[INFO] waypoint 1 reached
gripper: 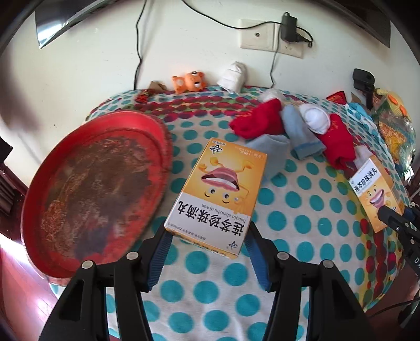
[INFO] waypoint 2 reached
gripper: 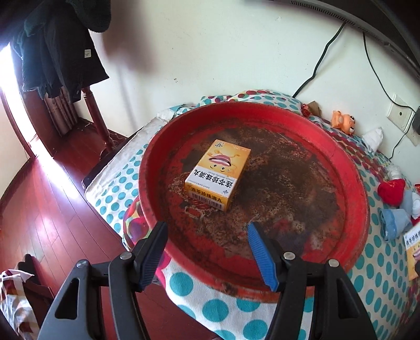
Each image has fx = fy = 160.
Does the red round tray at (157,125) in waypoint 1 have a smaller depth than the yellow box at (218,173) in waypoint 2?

No

